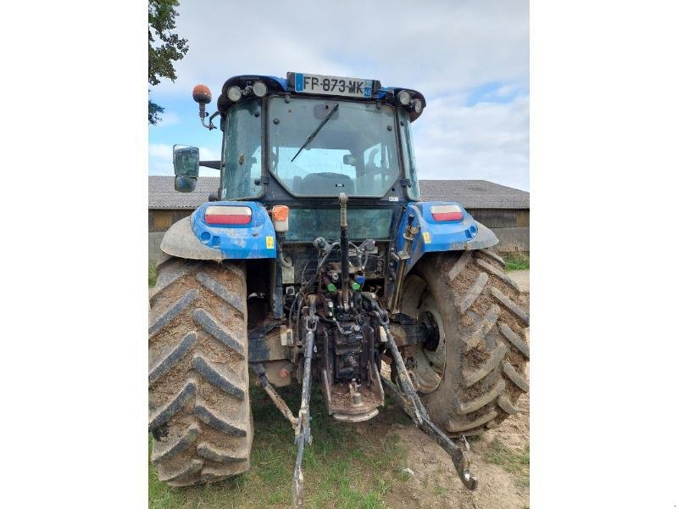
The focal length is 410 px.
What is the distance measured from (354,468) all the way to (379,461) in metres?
0.18

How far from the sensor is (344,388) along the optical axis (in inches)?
95.2

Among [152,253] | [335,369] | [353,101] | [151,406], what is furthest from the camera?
[152,253]

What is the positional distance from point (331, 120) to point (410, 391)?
6.00 ft

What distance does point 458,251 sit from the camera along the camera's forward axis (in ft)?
8.51

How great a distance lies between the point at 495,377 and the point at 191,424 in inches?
66.4

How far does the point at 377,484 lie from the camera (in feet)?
7.85

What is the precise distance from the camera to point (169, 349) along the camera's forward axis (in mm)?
1987

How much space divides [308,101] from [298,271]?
1.16m

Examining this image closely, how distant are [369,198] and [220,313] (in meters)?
1.32

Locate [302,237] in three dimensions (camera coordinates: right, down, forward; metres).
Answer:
(-0.24, -0.11, 2.74)

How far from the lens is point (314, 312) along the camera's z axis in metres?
2.46

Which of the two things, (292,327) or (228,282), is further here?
(292,327)

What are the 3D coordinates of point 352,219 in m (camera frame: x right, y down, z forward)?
(0.10, -0.24, 2.85)

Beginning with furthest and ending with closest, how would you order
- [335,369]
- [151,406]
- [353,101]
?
1. [353,101]
2. [335,369]
3. [151,406]

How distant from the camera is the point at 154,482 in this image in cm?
236

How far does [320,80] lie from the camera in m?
2.72

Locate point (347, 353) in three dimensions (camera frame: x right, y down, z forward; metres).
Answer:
(0.05, 0.58, 2.40)

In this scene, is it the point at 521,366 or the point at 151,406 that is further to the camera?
the point at 521,366

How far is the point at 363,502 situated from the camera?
2203 mm

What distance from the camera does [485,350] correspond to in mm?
2387

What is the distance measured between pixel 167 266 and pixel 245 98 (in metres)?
1.32
